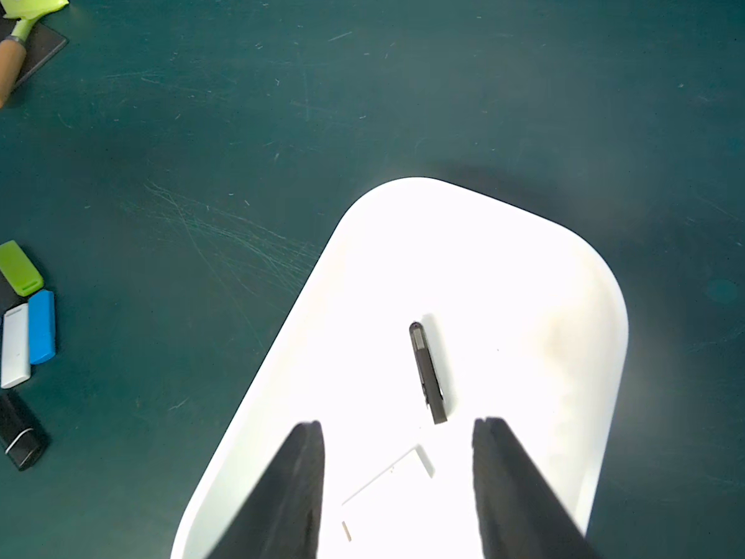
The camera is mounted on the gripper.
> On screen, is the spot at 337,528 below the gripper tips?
Yes
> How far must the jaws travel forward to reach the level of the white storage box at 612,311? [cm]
11.0 centimetres
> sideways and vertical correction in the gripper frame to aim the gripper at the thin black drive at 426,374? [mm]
24 millimetres to the right, then 114 millimetres down
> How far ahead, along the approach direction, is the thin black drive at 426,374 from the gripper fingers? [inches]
5.3 inches
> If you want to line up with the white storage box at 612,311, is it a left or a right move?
Right
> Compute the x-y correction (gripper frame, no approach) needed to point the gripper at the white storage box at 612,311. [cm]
11.4 centimetres to the right, then 4.8 centimetres down
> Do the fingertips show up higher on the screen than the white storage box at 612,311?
No
